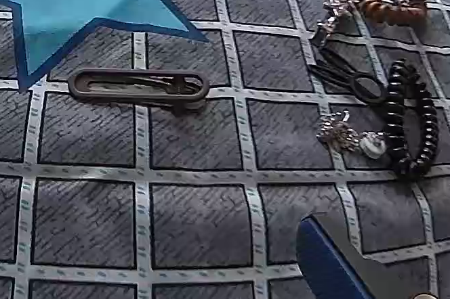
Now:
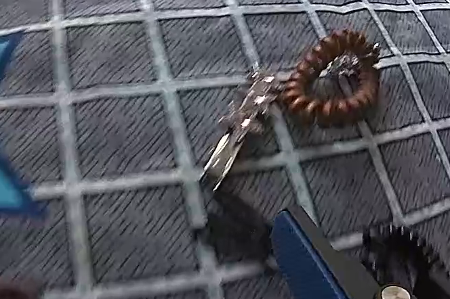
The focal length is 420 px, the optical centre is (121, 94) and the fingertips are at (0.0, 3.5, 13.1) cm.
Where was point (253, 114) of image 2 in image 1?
[345, 5]
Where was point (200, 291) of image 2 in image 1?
[315, 105]
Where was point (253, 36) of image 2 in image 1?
out of view
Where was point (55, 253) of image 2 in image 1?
[215, 63]
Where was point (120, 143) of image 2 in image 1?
[256, 6]
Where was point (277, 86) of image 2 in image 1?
out of view
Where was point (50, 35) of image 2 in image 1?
out of view
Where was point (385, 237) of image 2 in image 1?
[434, 106]
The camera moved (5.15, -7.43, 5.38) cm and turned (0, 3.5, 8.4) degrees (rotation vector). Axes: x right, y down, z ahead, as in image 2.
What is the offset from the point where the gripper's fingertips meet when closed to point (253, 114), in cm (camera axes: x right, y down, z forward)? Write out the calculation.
In image 1: (345, 5)
Lens distortion: too large to triangulate
Depth by eye ≈ 16.0 cm
Right of the camera ≈ 5.3 cm
Down from the camera ≈ 0.8 cm
From the fingertips = (right, down, depth) - fingertips = (5.3, 0.8, 16.0) - (0.0, 3.5, 13.1) = (5.3, -2.7, 2.9) cm
Would closing now pinch that exact spot? no
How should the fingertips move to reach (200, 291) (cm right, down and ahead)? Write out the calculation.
In image 1: (315, 105)
Lens distortion: too large to triangulate
Depth by eye ≈ 13.0 cm
Right of the camera ≈ 2.7 cm
Down from the camera ≈ 6.7 cm
From the fingertips = (right, down, depth) - fingertips = (2.7, 6.7, 13.0) - (0.0, 3.5, 13.1) = (2.7, 3.2, -0.1) cm
Would closing now pinch that exact spot? no
